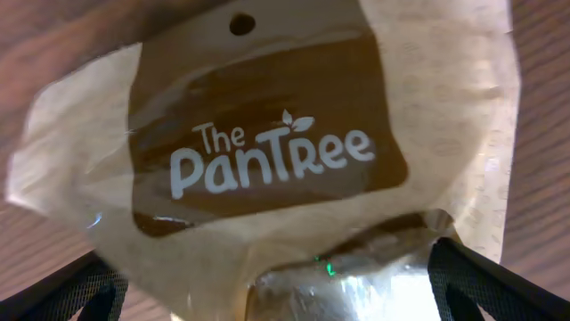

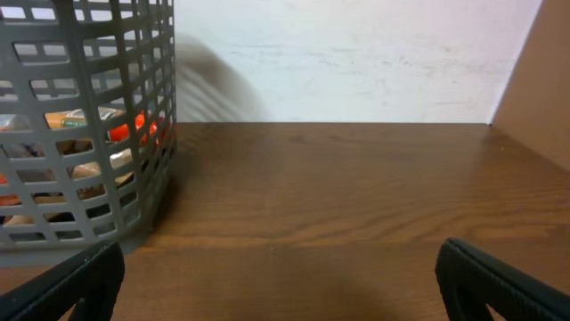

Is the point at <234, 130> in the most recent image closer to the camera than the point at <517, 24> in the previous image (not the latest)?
No
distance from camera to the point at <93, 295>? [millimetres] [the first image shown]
80
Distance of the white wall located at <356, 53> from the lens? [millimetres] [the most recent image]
576
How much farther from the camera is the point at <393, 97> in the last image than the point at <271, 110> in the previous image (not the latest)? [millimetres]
552
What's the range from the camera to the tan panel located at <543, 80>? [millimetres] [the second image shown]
547
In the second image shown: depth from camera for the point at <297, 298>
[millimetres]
272
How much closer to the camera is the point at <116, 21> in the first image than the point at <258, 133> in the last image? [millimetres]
486
